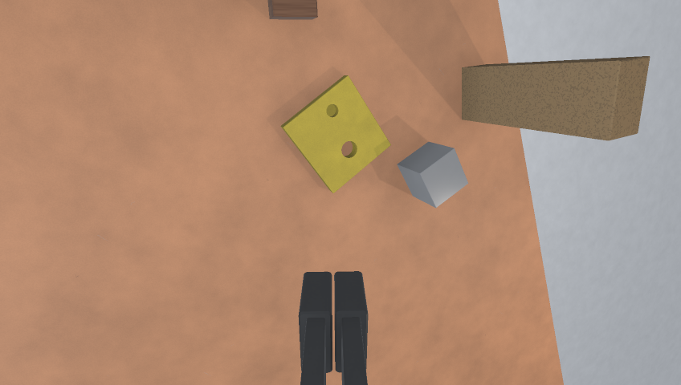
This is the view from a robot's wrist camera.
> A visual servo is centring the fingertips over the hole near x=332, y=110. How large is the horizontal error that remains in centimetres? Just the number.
10
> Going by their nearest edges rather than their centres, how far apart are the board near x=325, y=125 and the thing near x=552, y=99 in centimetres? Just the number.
10
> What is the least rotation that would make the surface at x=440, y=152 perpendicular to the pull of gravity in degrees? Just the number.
89
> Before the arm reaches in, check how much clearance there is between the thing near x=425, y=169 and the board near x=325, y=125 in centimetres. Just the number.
3
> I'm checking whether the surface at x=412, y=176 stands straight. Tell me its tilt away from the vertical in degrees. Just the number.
0
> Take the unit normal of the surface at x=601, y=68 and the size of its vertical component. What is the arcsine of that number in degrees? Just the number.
0
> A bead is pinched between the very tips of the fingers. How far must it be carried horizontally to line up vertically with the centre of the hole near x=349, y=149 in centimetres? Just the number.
11
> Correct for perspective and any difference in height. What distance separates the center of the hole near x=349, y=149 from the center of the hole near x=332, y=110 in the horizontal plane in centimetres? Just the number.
4
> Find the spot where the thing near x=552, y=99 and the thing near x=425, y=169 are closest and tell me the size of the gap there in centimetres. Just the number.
5
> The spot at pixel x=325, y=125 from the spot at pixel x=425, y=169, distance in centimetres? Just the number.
11
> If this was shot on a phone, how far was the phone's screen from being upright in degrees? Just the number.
63
